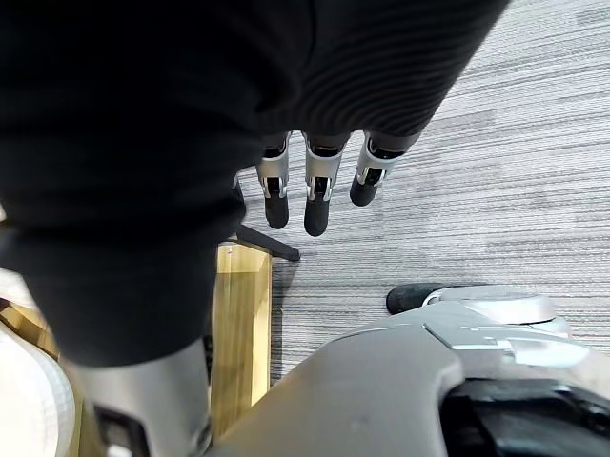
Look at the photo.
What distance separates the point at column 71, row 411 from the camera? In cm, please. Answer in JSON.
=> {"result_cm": 19.0}
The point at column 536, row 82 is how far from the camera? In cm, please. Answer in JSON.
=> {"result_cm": 48.7}
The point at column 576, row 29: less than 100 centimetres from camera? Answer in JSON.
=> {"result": true}
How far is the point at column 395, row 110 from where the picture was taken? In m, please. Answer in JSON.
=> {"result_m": 0.075}
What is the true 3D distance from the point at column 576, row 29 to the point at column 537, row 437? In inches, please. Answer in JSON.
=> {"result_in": 27.8}
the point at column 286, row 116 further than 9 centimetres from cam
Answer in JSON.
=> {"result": false}
